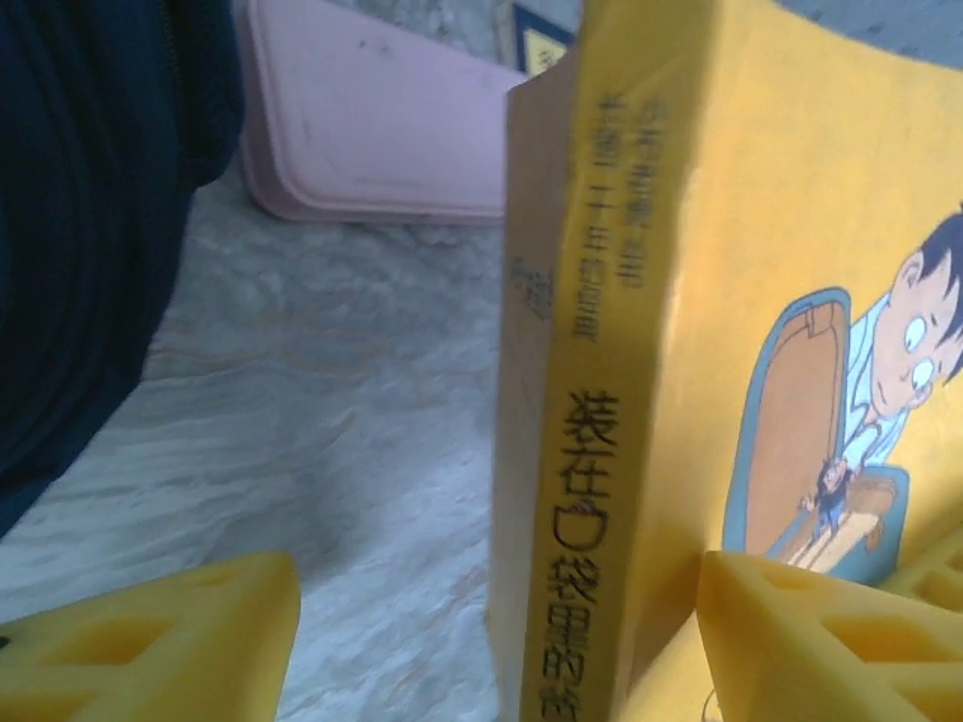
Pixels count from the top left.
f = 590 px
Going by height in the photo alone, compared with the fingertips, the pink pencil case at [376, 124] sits higher.
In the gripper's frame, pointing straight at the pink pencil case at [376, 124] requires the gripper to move up.
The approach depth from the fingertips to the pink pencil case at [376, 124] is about 21.8 cm.
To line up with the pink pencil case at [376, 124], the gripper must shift left.
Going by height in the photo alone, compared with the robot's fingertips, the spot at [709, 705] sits lower.
